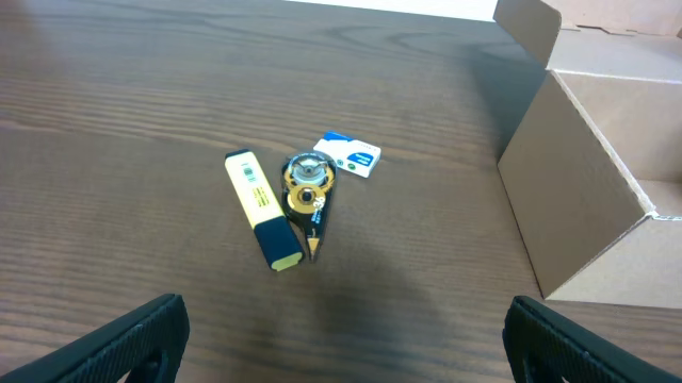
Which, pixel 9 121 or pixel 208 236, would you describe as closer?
pixel 208 236

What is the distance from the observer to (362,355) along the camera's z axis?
206 mm

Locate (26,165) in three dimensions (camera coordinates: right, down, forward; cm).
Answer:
(-26.2, -2.2, 28.3)

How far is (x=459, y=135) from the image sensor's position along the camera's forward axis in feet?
1.15

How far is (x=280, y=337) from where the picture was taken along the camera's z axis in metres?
0.21

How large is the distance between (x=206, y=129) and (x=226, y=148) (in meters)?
0.04

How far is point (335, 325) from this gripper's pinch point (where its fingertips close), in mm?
132

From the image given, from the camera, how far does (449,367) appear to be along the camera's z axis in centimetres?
20.5

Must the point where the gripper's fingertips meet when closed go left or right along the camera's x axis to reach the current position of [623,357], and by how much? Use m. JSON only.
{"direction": "right", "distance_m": 0.052}

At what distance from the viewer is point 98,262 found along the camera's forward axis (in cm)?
23.2

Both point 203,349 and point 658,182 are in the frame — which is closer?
point 203,349

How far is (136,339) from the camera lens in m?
0.07

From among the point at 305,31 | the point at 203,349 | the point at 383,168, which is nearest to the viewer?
the point at 203,349

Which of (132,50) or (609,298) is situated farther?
(132,50)

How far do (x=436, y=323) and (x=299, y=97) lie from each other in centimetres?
26.5

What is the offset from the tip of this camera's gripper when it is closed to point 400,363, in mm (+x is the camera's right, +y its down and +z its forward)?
(35, 68, 110)

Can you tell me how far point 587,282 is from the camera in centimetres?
21.7

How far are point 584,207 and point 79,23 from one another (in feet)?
1.95

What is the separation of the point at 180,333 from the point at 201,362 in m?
0.12

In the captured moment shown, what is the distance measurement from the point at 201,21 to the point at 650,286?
0.56 metres

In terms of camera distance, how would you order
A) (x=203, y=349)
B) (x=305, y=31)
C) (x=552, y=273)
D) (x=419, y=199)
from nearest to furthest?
(x=203, y=349) → (x=552, y=273) → (x=419, y=199) → (x=305, y=31)

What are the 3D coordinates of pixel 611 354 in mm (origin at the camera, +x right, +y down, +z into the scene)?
(49, 30, 63)

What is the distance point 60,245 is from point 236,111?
0.19 m

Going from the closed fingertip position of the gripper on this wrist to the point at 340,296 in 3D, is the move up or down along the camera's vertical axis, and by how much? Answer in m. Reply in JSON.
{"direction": "down", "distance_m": 0.036}

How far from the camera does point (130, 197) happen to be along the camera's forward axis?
0.885 ft

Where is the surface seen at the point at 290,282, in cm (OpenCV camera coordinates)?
(-3.6, 6.1, 23.3)

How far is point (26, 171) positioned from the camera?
278mm
